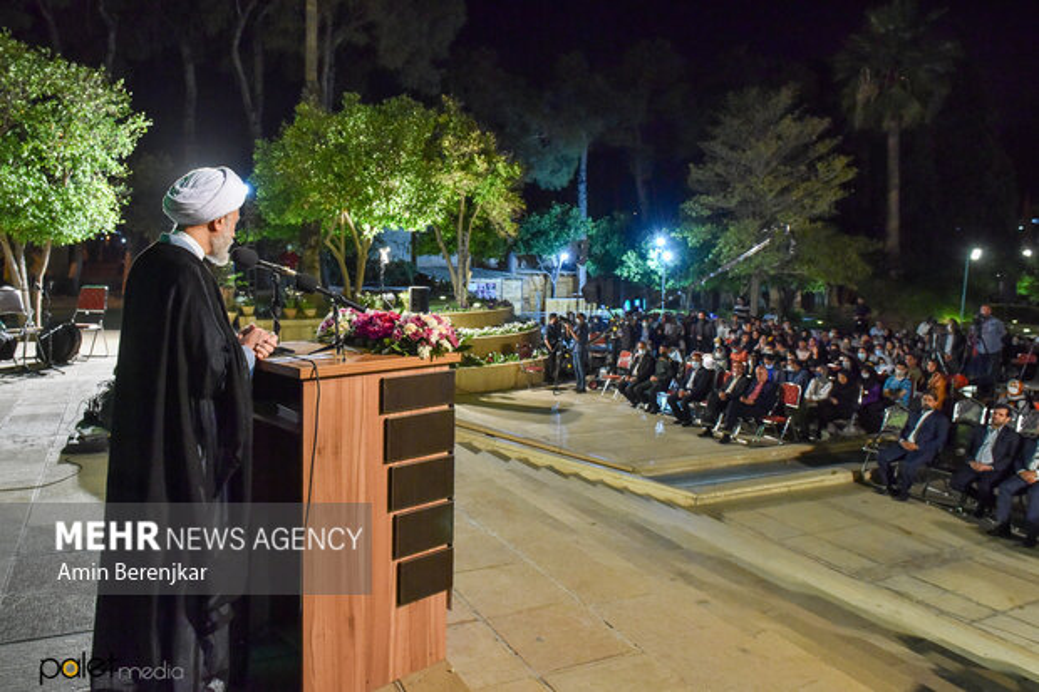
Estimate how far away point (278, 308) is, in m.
3.004
